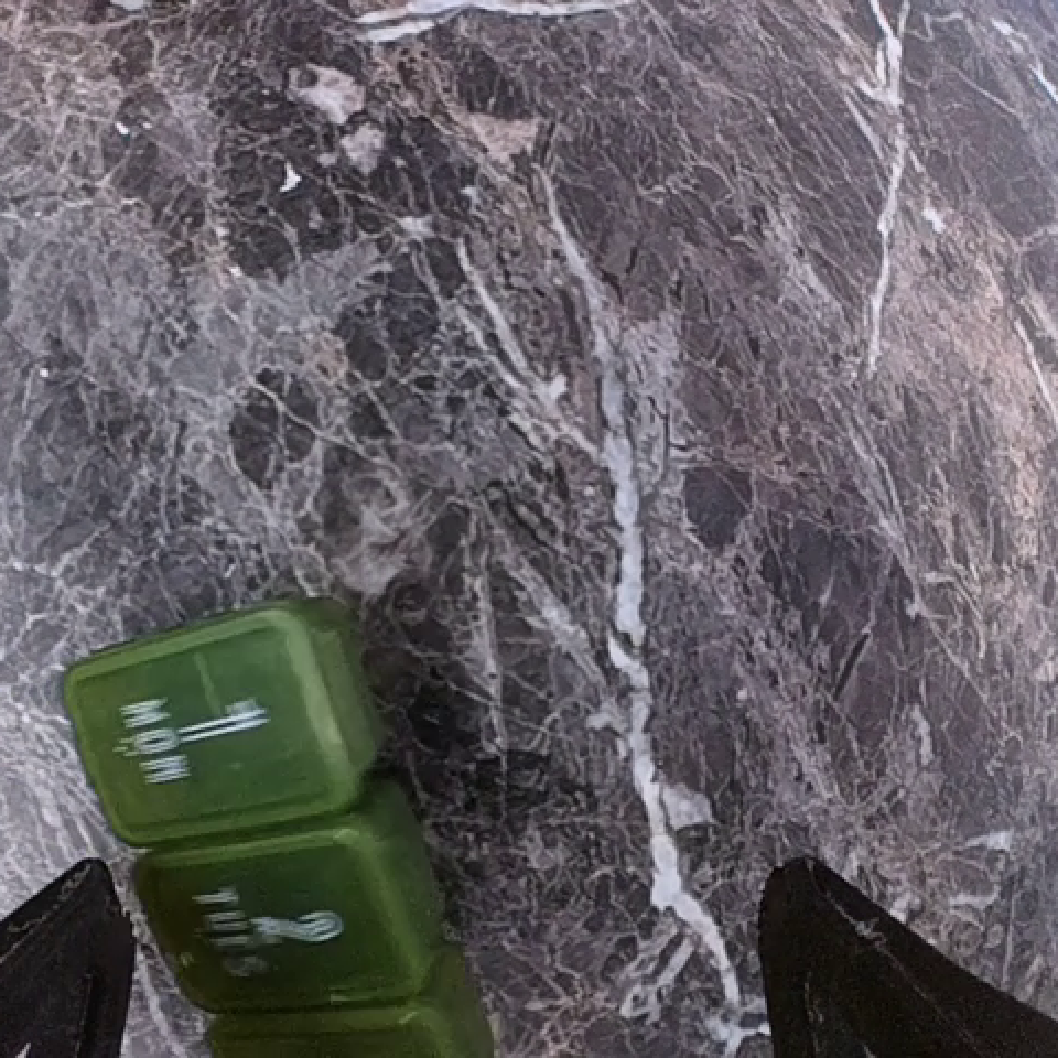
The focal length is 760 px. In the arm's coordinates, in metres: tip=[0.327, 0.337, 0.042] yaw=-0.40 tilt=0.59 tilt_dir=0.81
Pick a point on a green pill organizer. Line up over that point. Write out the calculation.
Green pill organizer: at (228, 726)
Spot straight below the gripper: (438, 900)
Error right in the picture ~ -0.028 m
Error up in the picture ~ 0.026 m
Picture right, in the arm's axes = (cos(yaw), sin(yaw)) = (cos(-0.40), sin(-0.40)) = (0.921, -0.389)
Picture up, in the arm's axes = (-sin(yaw), cos(yaw)) = (0.389, 0.921)
Move = error right * picture right + error up * picture up = -0.028 * (0.921, -0.389) + 0.026 * (0.389, 0.921) = (-0.016, 0.035) m
Target = tip + move = (0.327, 0.337) + (-0.016, 0.035) = (0.311, 0.372) m
Distance to move = sqrt((-0.016)**2 + 0.035**2) = 0.038 m
Lined up before the move (within 0.02 m)? 0.038 >= 0.02, so no
